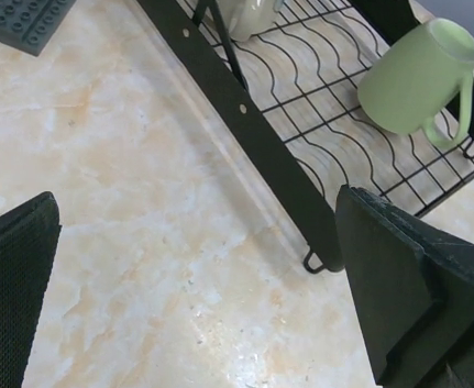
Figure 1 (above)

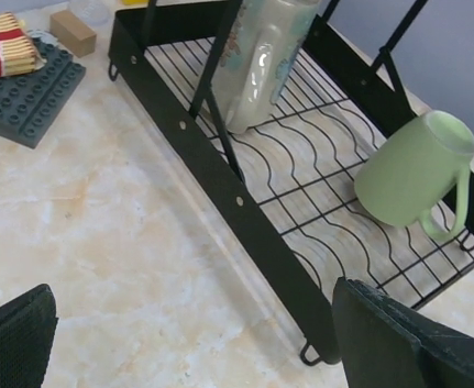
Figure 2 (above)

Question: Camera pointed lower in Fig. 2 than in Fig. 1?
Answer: no

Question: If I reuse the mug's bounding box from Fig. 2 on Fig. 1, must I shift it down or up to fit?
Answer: up

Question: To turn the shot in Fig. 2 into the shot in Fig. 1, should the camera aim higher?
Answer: no

